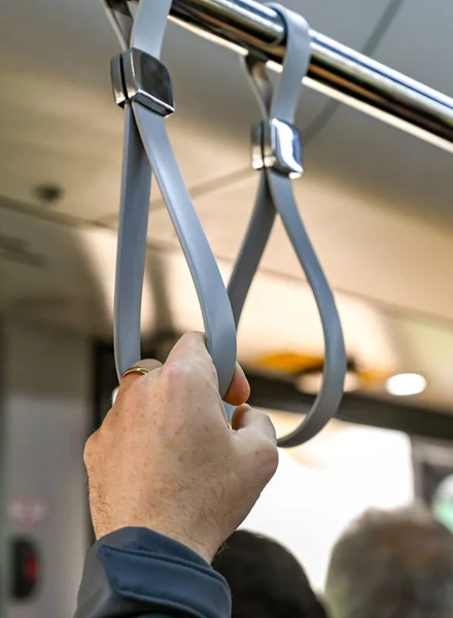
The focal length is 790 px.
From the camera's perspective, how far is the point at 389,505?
153cm

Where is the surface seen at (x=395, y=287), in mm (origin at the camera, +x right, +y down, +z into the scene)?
(283, -35, 1324)

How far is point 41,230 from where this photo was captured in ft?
3.22

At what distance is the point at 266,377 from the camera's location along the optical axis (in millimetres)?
1402

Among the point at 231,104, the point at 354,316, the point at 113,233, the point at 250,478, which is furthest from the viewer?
the point at 354,316

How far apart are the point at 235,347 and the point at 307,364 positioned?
0.98m

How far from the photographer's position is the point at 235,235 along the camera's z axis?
1.08m

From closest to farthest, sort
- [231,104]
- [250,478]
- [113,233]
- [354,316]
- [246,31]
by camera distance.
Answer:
[250,478] < [246,31] < [231,104] < [113,233] < [354,316]

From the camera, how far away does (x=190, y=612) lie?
40cm

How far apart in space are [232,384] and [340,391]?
0.48 ft

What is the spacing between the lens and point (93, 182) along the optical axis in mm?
909

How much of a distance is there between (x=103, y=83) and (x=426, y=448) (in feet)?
3.92

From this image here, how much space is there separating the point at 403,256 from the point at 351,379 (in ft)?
1.32

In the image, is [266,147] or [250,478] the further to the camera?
[266,147]

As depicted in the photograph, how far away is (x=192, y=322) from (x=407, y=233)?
36cm

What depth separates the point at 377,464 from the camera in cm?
156

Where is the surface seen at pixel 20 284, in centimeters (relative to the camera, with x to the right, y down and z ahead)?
(-28, -3, 108)

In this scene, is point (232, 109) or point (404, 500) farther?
point (404, 500)

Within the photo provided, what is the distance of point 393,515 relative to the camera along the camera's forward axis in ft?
4.95

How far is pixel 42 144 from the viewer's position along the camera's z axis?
83cm

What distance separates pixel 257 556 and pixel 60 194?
0.66 m

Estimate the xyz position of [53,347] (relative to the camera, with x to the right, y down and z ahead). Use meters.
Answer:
(-0.26, 0.06, 1.19)
